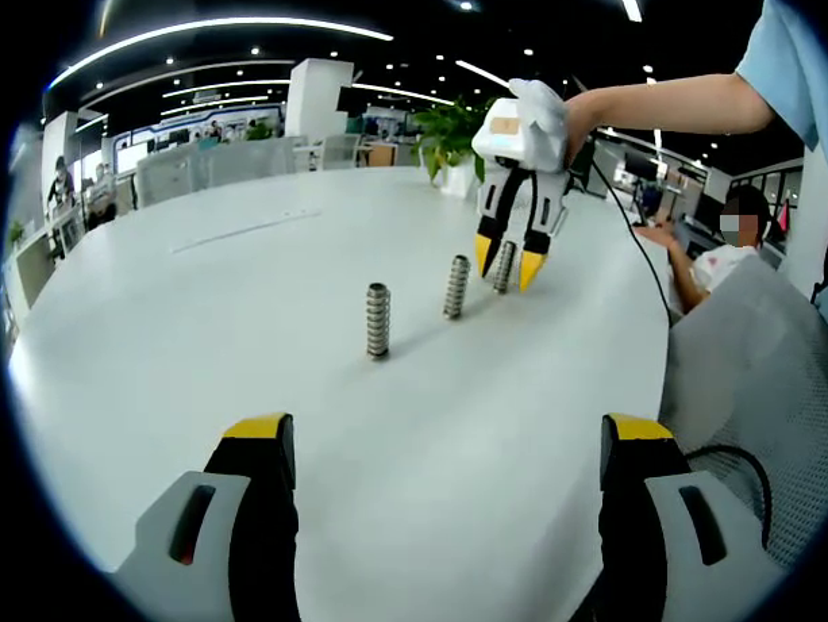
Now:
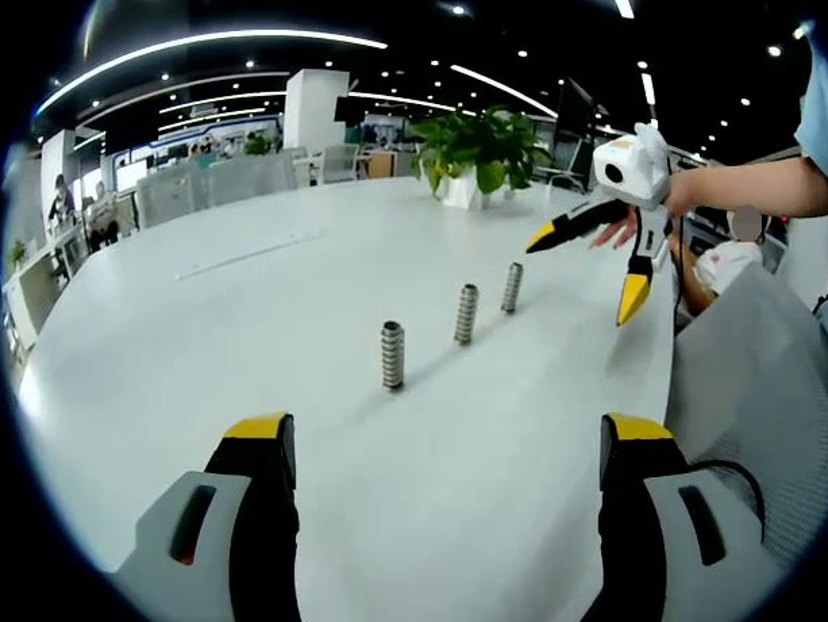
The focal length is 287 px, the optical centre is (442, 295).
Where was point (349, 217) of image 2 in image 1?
[345, 199]
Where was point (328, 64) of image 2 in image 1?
[333, 54]
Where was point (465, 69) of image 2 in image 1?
[470, 65]
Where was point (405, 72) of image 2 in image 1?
[410, 65]
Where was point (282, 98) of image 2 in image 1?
[286, 86]
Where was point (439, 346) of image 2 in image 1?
[428, 319]
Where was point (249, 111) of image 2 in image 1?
[251, 99]
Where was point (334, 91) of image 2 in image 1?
[337, 81]
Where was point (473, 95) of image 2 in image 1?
[477, 91]
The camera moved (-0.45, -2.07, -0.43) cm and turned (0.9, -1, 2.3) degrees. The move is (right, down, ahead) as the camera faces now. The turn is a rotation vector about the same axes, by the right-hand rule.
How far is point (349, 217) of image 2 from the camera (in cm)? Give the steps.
Same point in image 1: (345, 199)
Lens distortion: too large to triangulate
Depth: about 60.3 cm
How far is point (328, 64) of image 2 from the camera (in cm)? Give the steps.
Same point in image 1: (333, 54)
Lens distortion: too large to triangulate
Depth: about 379.8 cm
